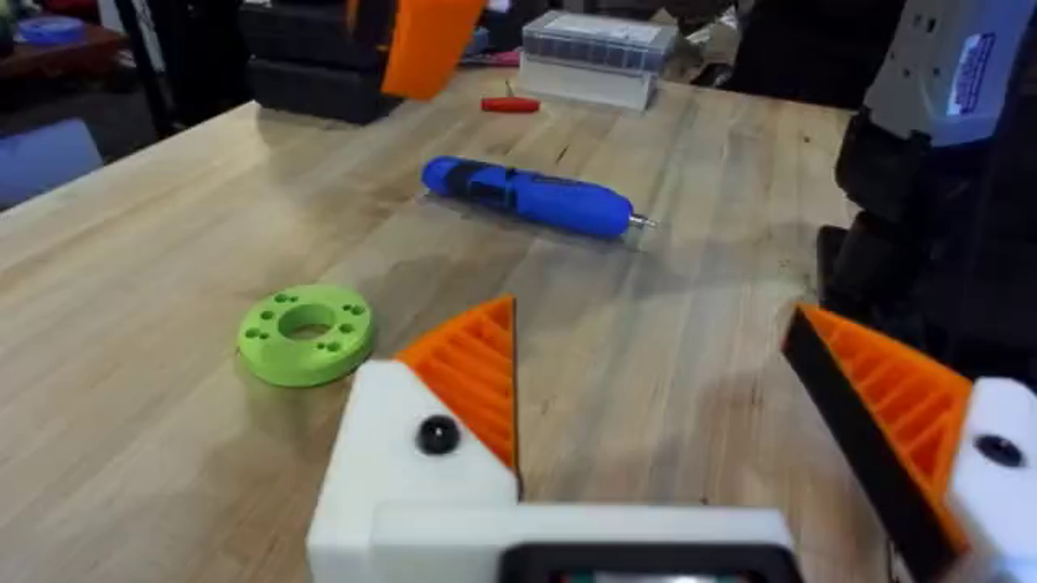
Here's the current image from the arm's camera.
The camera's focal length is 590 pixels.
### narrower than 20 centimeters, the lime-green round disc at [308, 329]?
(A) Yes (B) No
A

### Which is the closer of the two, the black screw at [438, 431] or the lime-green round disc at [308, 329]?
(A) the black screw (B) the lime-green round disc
A

